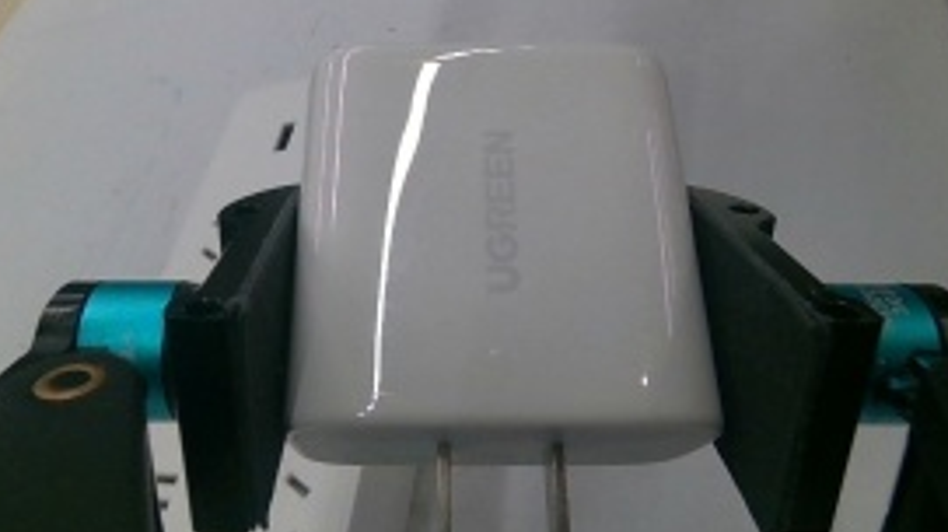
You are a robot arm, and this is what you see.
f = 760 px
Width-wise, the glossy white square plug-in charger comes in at 0.048m.
